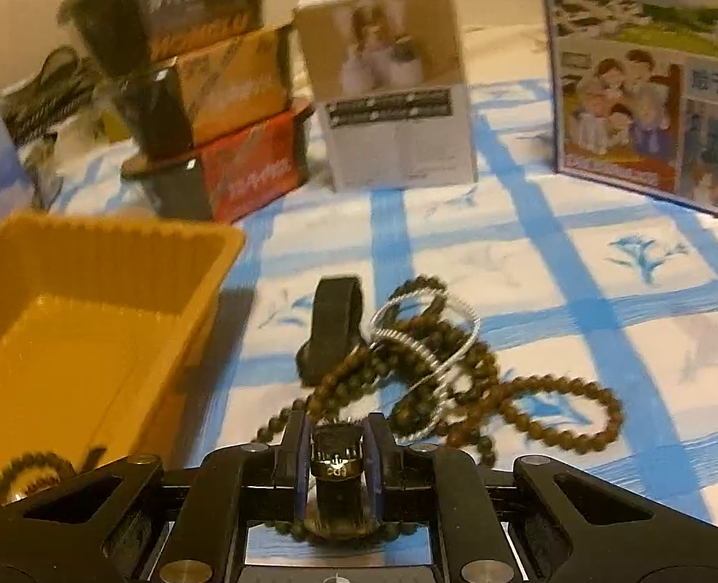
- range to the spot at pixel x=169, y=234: 13 inches
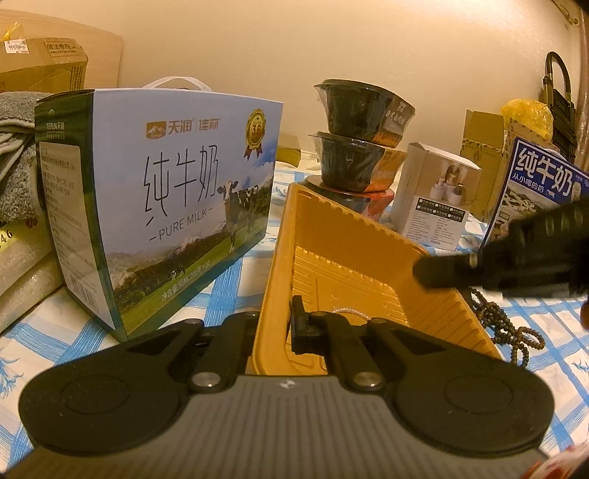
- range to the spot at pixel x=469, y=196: 18 inches
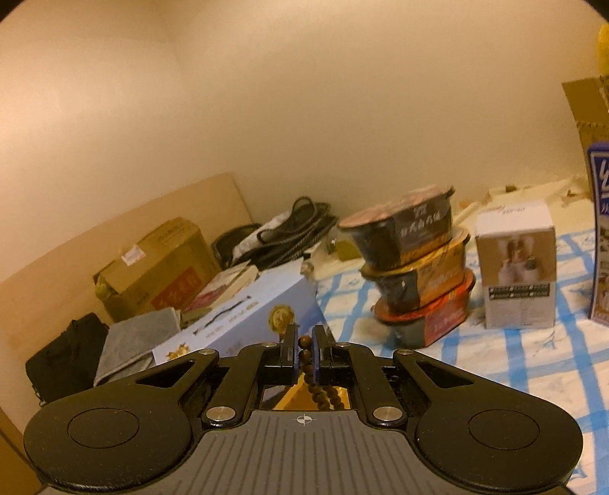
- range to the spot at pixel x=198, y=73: 49 inches
